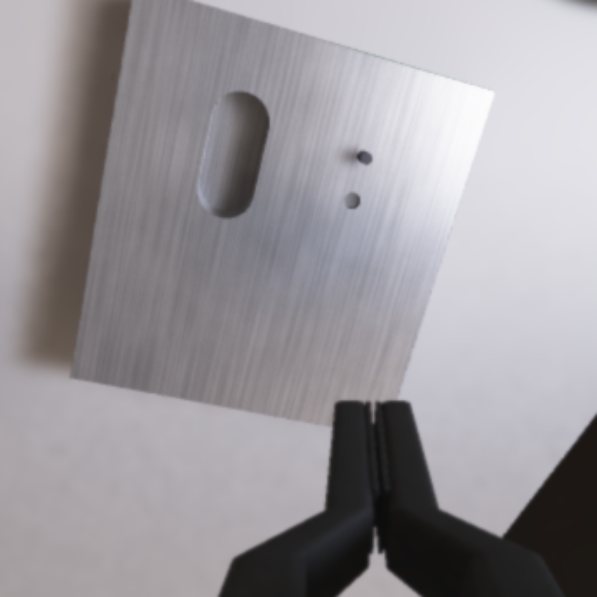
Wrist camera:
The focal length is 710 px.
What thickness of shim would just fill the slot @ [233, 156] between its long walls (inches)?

0.9

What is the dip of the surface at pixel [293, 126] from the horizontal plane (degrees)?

0

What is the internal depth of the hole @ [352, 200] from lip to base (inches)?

0.2

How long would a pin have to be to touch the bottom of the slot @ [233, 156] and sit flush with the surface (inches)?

0.7

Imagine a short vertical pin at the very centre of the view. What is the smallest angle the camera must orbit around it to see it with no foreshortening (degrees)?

73

